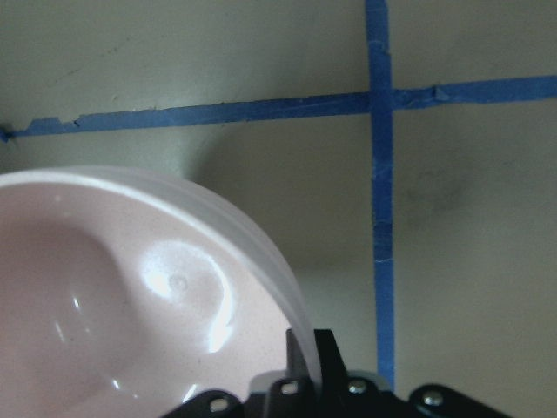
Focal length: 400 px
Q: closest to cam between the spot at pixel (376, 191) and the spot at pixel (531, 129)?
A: The spot at pixel (531, 129)
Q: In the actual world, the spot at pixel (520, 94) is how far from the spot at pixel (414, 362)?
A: Approx. 15.3 cm
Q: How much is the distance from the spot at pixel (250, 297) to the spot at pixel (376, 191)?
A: Approx. 8.2 cm
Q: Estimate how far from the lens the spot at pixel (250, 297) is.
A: Approx. 19.4 cm
